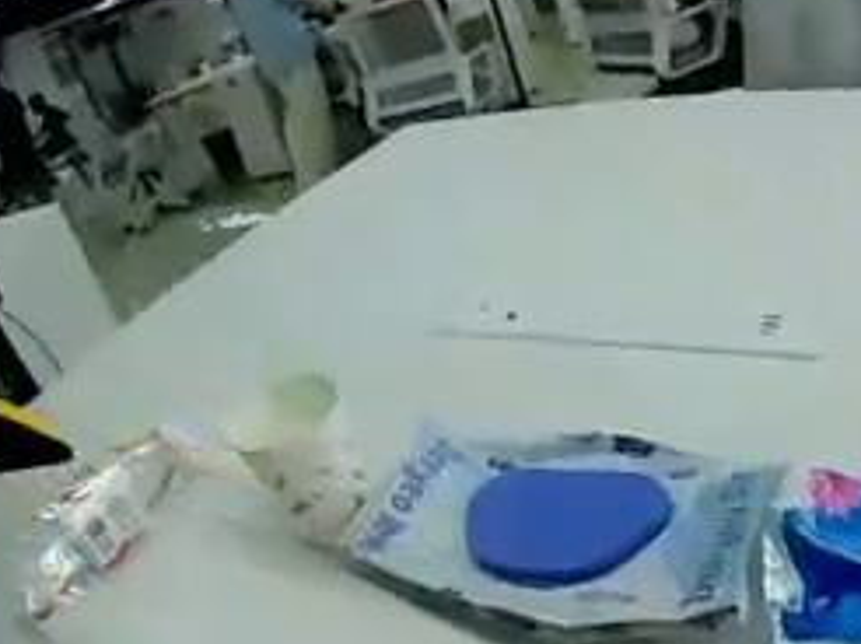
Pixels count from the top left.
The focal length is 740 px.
Give me the range from the camera to the paper cup. Answer in a sentence.
The paper cup lies at roughly 0.377 meters from the camera.
I'm about to grab the paper cup. How wide is it? Tell me briefly.
The paper cup is roughly 0.051 meters across.
How long does the paper cup measure from end to end? Answer in a sentence.
The actual length of the paper cup is close to 0.087 meters.
Please report the distance between the lens and the blue-and-white packet @ (687, 579). Answer in a sentence.
The distance between the camera and the blue-and-white packet @ (687, 579) comes out to 0.284 meters.
